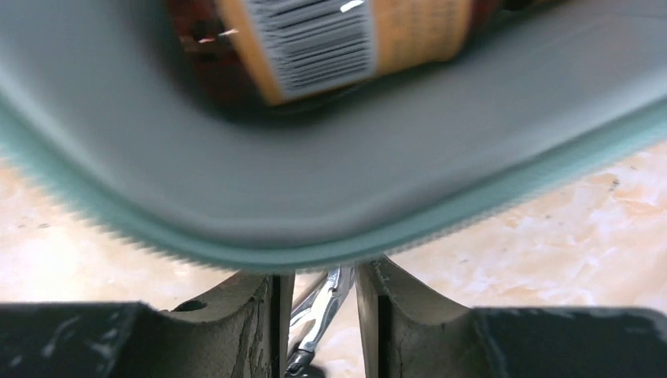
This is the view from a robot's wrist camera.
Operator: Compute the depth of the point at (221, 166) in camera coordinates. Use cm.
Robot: The camera is 6.2cm from the point at (221, 166).
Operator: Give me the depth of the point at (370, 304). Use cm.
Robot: Maybe 9.3cm.
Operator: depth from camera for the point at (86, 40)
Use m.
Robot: Looks like 0.052m.
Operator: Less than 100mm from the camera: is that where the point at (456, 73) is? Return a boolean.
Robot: true
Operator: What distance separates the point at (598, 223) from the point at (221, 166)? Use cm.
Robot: approx 18.6cm
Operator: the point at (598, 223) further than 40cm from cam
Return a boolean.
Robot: false
